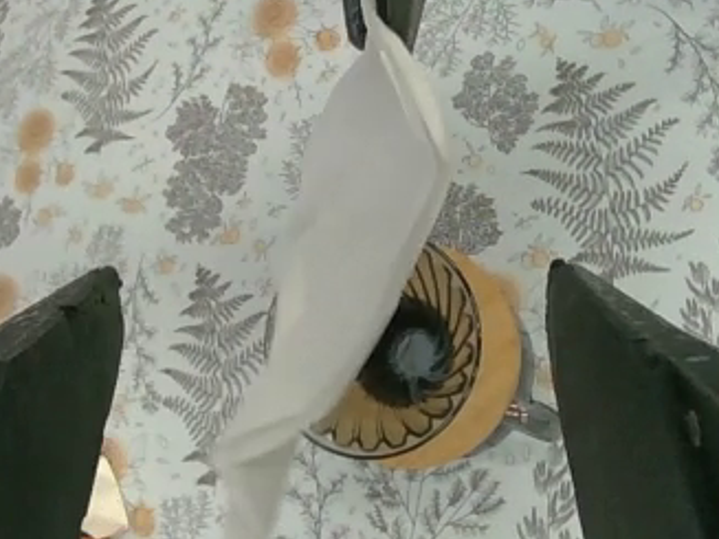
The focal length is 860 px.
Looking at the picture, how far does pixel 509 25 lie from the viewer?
0.592 meters

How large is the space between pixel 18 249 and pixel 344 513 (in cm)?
35.4

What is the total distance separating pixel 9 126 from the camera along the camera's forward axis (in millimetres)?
748

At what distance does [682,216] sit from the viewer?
0.529 metres

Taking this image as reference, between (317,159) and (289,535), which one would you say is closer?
(317,159)

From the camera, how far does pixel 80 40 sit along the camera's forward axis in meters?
0.736

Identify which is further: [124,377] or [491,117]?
[124,377]

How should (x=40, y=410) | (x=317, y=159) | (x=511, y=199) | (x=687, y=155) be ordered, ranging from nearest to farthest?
(x=40, y=410) < (x=317, y=159) < (x=687, y=155) < (x=511, y=199)

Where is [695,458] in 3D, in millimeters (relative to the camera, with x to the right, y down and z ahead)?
(34, 19, 91)

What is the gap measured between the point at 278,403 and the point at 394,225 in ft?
0.128

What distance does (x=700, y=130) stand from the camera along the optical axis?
53.3 cm

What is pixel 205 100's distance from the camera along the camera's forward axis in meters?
0.676

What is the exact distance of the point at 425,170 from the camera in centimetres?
15.8

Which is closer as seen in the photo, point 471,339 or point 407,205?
point 407,205

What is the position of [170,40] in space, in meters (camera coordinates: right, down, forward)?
(-0.158, -0.191, 0.699)

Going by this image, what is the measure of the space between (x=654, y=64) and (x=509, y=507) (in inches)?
11.54

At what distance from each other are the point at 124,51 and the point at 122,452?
32.7 cm

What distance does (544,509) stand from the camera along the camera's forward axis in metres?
0.530

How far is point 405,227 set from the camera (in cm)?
15.7

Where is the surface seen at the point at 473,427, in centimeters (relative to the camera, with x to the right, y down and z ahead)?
(5.7, 7.8, 44.3)

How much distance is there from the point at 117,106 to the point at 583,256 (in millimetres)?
399

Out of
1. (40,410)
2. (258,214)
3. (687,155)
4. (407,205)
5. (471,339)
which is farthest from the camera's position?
(258,214)

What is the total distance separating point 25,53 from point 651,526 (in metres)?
0.770
